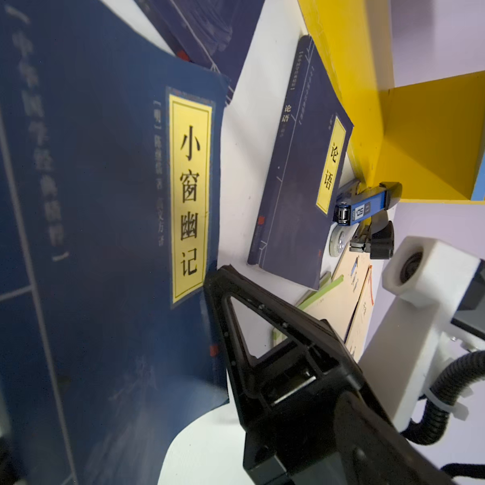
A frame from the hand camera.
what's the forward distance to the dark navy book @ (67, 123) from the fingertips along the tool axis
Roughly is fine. 0.03 meters
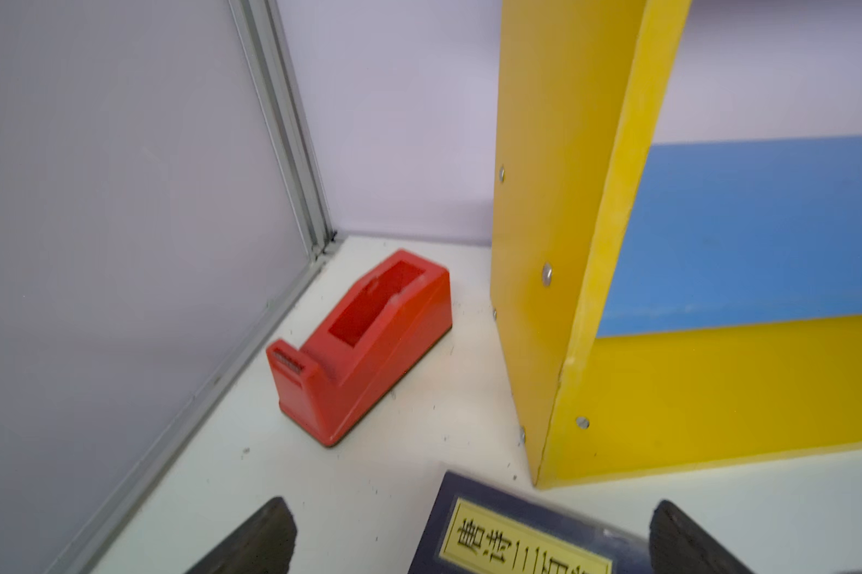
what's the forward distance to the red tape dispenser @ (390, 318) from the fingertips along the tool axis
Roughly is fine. 0.19 meters
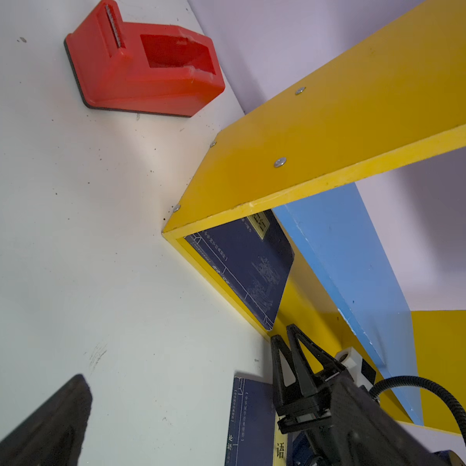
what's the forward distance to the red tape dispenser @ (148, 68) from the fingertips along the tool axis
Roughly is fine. 0.22 meters
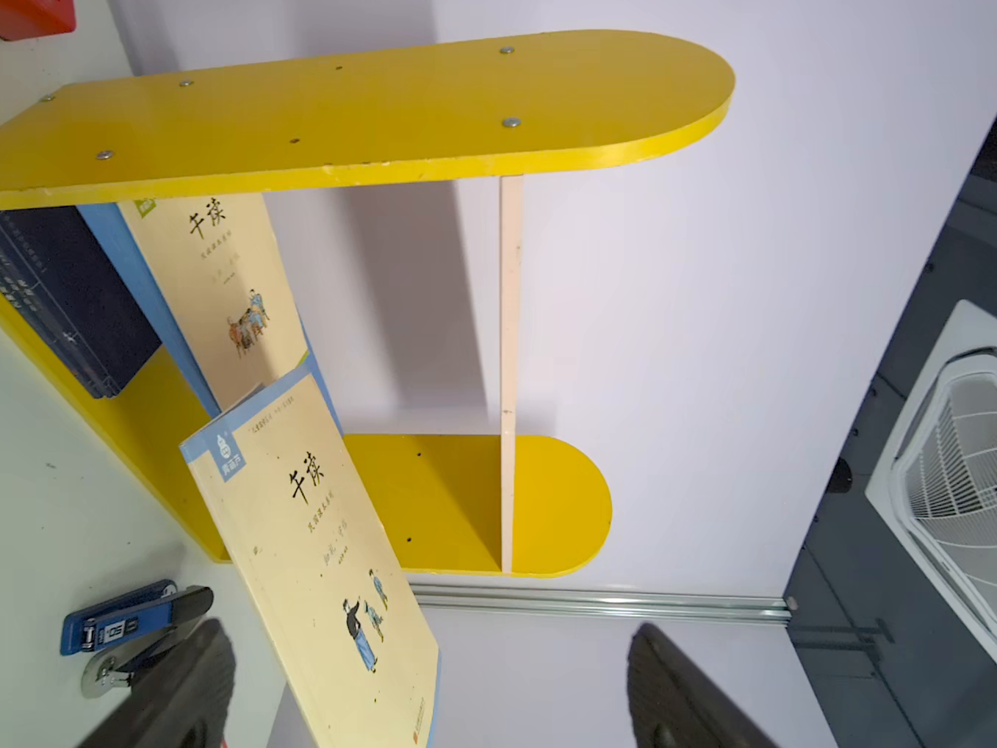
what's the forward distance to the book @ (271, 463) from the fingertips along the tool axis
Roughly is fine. 0.17 meters
